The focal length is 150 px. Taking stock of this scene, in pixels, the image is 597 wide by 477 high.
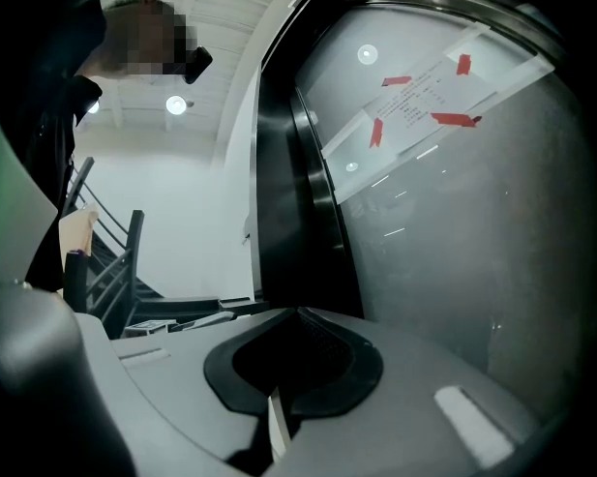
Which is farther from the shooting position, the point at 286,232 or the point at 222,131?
the point at 222,131

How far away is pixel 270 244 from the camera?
382 mm

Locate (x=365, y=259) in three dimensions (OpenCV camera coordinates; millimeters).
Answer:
(176, 56, 364)

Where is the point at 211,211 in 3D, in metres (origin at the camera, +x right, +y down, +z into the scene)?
(-2.149, -0.665, 3.247)

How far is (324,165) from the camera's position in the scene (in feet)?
1.582

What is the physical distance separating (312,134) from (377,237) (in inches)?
19.63

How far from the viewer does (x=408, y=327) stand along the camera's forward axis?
250 mm

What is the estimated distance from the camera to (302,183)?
1.713ft

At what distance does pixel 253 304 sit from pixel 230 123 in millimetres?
4718

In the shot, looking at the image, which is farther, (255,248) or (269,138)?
(269,138)

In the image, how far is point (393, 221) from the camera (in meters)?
0.302

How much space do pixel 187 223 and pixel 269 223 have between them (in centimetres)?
354.6

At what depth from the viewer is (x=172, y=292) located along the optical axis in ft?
7.842

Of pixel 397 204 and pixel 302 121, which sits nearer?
pixel 397 204

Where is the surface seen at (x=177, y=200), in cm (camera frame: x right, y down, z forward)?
(-294.5, -91.0, 287.8)

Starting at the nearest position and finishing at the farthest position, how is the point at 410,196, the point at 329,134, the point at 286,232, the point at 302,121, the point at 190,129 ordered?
the point at 410,196
the point at 286,232
the point at 329,134
the point at 302,121
the point at 190,129

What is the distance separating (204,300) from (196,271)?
1.279 metres

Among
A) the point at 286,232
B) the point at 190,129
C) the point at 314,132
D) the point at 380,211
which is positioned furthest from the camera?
the point at 190,129

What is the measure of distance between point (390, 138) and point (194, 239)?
369.7 centimetres

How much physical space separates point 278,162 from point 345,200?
0.934ft

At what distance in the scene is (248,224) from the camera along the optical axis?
619mm

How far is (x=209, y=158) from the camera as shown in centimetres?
356.6

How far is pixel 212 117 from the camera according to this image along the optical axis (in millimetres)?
3258
